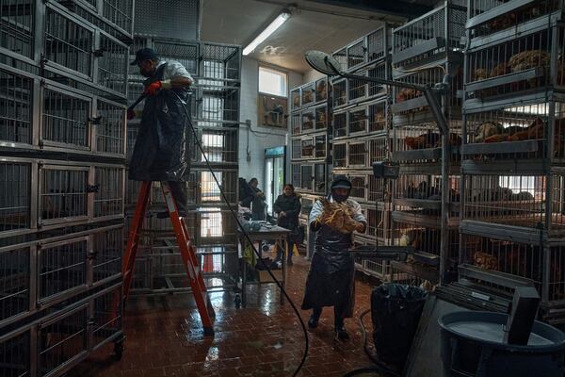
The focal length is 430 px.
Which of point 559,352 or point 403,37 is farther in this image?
point 403,37

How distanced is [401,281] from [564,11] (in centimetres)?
356

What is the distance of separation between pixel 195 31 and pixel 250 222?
2.80 m

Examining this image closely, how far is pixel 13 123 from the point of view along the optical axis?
9.22ft

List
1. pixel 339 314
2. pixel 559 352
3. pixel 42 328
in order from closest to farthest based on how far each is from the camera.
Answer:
pixel 559 352
pixel 42 328
pixel 339 314

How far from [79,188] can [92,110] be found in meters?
0.57

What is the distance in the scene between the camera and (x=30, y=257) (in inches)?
99.0

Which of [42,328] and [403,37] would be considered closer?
[42,328]

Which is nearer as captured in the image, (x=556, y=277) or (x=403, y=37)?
(x=556, y=277)

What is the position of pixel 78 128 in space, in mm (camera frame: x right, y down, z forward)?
(-1524, -447, 3232)

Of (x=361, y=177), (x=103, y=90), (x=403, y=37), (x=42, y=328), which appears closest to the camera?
(x=42, y=328)

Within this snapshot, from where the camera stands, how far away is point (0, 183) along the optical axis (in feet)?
8.18

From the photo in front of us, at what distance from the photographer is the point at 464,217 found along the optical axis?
12.2 feet

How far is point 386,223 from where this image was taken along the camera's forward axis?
234 inches

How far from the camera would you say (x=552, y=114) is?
2928 mm

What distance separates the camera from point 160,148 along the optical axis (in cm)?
390

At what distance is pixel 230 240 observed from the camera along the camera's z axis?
5766 millimetres

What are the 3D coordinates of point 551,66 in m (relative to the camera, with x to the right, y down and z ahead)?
(1.82, -0.83, 2.93)

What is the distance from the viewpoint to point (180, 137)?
4039 millimetres

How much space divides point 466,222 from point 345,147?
12.3 ft

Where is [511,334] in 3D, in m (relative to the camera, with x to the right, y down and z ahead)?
(1.20, 0.76, 2.26)

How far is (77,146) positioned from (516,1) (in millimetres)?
3267

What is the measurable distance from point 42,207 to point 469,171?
126 inches
